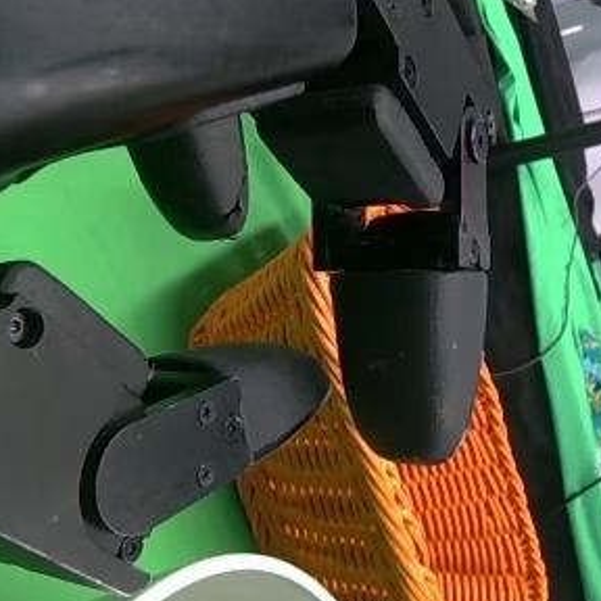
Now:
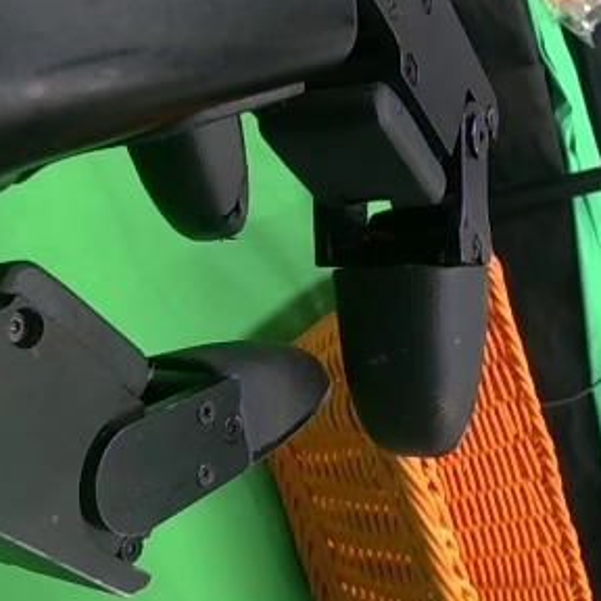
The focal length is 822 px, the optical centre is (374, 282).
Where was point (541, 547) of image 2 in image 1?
[488, 497]
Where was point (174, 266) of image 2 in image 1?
[104, 199]
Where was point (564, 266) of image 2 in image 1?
[510, 235]
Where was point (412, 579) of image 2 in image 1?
[354, 512]
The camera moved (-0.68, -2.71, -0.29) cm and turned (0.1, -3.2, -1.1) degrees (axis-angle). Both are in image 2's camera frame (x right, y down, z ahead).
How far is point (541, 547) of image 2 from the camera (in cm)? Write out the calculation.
Match in image 1: (488, 497)
Lens distortion: small
Without the rotation = (488, 497) rotated by (-0.1, 3.2, 1.1) degrees = (531, 503)
Shift in y = 503 − 547 = -44 px
Pixels from centre = 503 − 282 = 221 px
Depth = (focal length × move down − pixels from centre × move ahead) ÷ shift = (822 × (-2.71) − 221 × (-0.29)) ÷ (-44) = (-2227.62 − (-64.09)) ÷ (-44) = -2163.53 ÷ (-44) = 49.2 cm
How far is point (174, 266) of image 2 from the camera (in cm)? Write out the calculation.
Match in image 1: (104, 199)
Lens distortion: small
Without the rotation = (104, 199) rotated by (-0.1, 3.2, 1.1) degrees = (156, 197)
Shift in y = 197 − 266 = -69 px
Pixels from centre = 197 − 282 = -85 px
Depth = (focal length × move down − pixels from centre × move ahead) ÷ shift = (822 × (-2.71) − (-85) × (-0.29)) ÷ (-69) = (-2227.62 − 24.65) ÷ (-69) = -2252.27 ÷ (-69) = 32.6 cm
